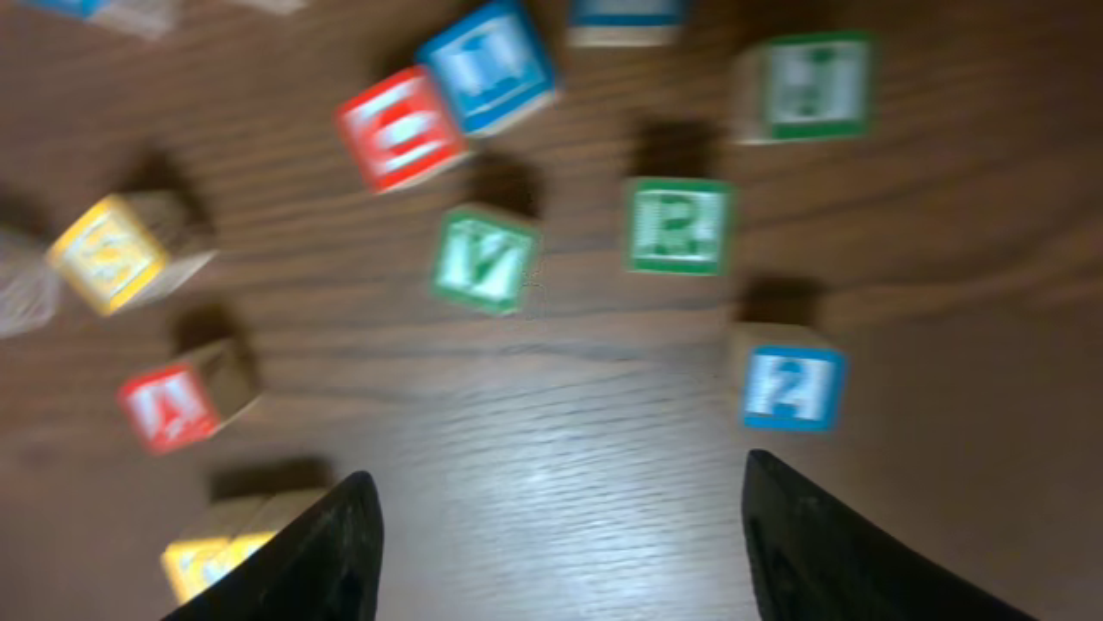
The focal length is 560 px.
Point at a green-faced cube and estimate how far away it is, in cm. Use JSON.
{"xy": [679, 207], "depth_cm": 17.8}
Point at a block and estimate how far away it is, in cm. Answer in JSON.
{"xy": [488, 61], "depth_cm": 17.0}
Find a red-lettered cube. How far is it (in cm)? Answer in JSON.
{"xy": [404, 138], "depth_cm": 17.8}
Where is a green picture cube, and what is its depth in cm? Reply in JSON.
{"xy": [805, 71], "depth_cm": 16.5}
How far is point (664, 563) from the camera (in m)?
0.246
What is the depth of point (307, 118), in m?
0.207
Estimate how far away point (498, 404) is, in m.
0.232
